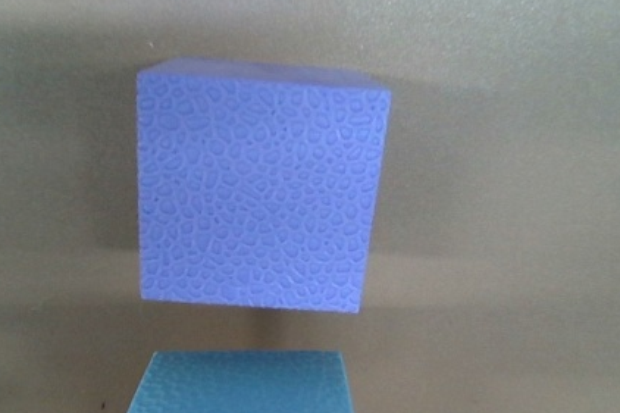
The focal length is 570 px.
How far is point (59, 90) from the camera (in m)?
0.188
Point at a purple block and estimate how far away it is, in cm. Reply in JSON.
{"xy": [260, 155], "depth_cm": 13.6}
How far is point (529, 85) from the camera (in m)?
0.186
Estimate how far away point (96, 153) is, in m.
0.196
